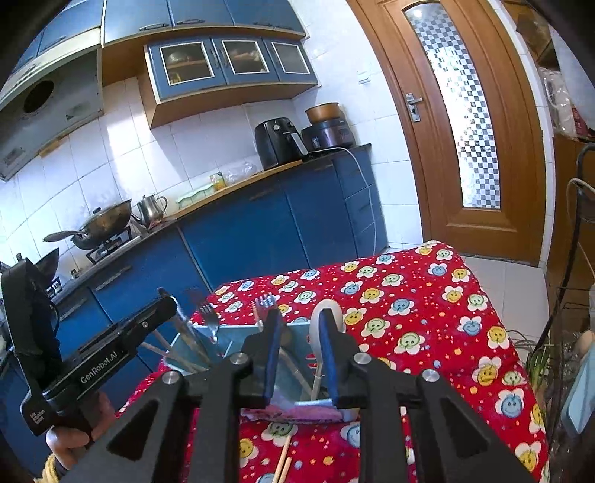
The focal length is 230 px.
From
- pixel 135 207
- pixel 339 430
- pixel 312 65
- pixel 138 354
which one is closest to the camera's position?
pixel 339 430

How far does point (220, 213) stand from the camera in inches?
30.87

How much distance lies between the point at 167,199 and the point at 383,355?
123.8 centimetres

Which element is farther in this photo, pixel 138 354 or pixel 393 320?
pixel 138 354

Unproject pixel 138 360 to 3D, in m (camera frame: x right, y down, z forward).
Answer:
(-0.578, 0.371, 0.611)

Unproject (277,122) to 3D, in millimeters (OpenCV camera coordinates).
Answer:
(-116, -748, 1098)

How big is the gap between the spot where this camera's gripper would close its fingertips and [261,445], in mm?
183

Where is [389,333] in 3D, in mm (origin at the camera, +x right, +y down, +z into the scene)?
(122, 101, 274)

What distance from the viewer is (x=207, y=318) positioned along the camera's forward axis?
227mm

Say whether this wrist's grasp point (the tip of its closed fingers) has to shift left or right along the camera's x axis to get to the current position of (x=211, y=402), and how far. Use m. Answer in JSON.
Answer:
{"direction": "left", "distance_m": 0.028}

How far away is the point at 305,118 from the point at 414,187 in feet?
3.18

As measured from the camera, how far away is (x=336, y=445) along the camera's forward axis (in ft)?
0.55

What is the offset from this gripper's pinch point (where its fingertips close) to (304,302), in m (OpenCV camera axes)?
(0.011, 0.044, 0.279)

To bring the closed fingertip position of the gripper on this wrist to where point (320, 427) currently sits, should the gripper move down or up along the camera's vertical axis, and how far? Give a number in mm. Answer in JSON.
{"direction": "down", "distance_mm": 143}

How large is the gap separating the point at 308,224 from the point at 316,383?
93.4 cm

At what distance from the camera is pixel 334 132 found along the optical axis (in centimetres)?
123.5

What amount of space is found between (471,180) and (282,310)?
1291 mm

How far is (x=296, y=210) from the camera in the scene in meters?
1.02

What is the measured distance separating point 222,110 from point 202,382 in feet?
5.08

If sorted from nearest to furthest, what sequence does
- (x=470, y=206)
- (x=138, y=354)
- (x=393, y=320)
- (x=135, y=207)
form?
1. (x=393, y=320)
2. (x=138, y=354)
3. (x=135, y=207)
4. (x=470, y=206)

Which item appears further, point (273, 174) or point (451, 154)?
point (451, 154)

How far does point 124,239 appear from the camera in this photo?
770 millimetres

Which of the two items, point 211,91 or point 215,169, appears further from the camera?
point 215,169

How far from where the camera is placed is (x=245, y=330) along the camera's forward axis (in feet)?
0.72

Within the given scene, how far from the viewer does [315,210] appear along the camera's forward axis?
110.5 cm

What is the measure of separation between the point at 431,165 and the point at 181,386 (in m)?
1.47

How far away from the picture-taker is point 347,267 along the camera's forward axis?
463 millimetres
